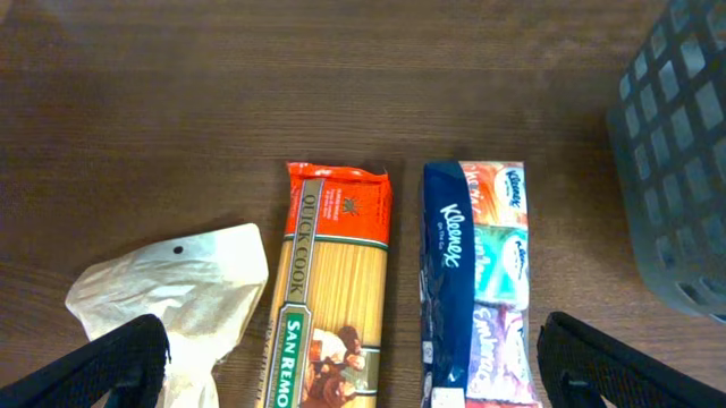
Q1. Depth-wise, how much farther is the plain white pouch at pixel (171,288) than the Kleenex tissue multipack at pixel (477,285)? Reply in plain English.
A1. Taking the Kleenex tissue multipack at pixel (477,285) as the reference, the plain white pouch at pixel (171,288) is farther away by 0.050 m.

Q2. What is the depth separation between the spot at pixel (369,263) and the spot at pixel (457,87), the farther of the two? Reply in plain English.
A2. Measured from the camera, the spot at pixel (457,87) sits behind the spot at pixel (369,263) by 0.088 m.

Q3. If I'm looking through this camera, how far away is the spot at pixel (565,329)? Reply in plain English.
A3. Relative to the camera, the spot at pixel (565,329) sits at a depth of 0.087 m.

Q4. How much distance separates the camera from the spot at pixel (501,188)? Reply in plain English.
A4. The spot at pixel (501,188) sits 0.260 m from the camera.

